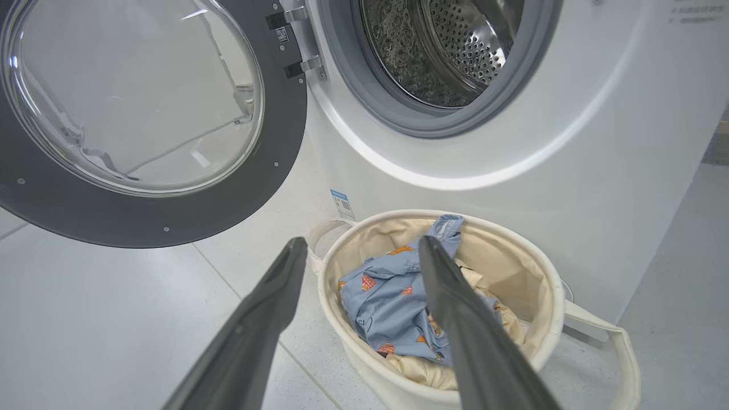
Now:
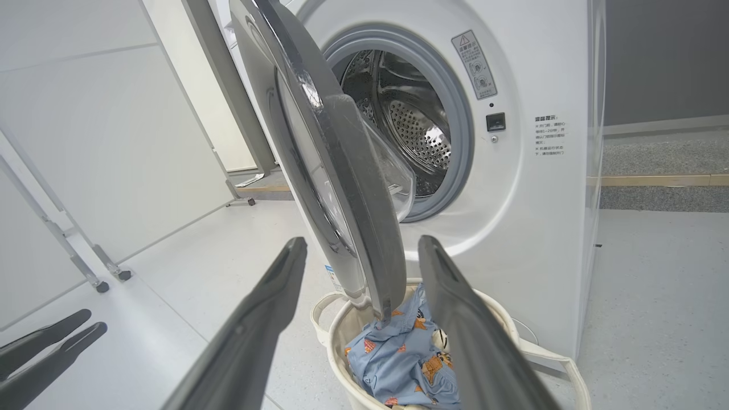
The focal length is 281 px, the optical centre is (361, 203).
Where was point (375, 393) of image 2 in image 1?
[368, 337]
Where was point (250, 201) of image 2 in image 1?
hidden
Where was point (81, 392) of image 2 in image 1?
[84, 293]
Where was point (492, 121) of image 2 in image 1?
out of view
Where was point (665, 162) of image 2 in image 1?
out of view
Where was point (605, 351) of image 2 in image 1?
[643, 317]
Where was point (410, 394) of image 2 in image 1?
[411, 344]
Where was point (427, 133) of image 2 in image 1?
[474, 34]
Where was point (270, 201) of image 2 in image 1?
hidden
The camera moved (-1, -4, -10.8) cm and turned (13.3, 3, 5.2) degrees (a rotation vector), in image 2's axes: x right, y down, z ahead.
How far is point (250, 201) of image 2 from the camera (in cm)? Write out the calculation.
Match in image 1: hidden, so can't triangulate
Depth ≈ 214.6 cm
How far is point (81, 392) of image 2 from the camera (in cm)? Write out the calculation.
Match in image 1: (84, 293)
Lens distortion: too large to triangulate
Depth ≈ 83.2 cm
